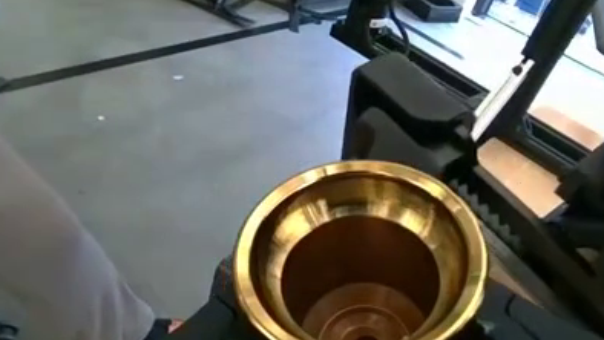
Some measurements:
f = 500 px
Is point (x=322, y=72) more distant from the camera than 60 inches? yes
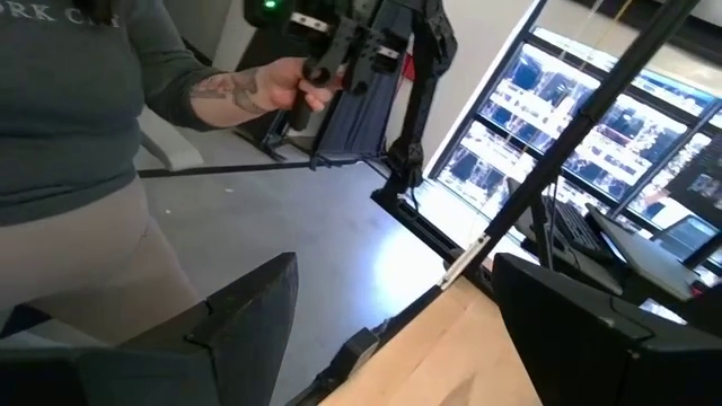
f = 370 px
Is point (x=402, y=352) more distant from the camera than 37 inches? no
